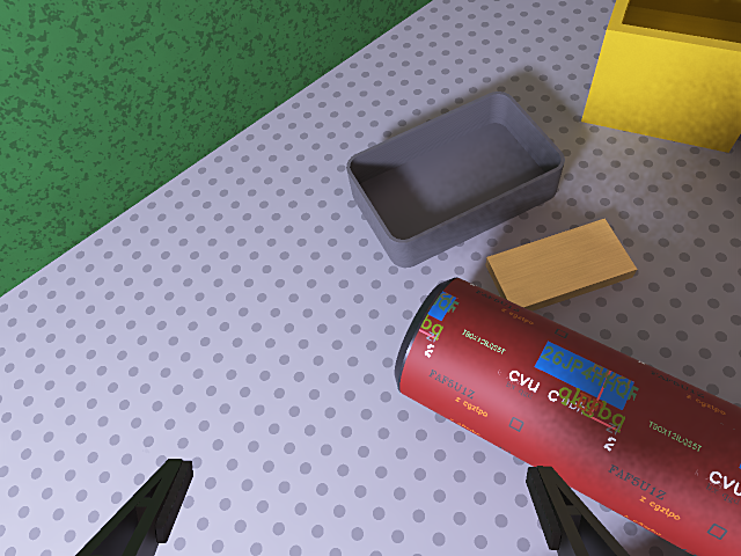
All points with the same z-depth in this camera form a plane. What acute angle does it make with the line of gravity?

60 deg

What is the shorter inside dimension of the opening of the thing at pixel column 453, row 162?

6 cm

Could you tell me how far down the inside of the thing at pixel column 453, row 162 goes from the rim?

2 cm

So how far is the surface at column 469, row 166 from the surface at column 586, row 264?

8 cm

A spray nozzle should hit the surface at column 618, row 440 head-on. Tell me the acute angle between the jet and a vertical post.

26 deg

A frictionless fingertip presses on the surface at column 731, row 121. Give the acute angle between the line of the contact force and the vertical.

90 deg

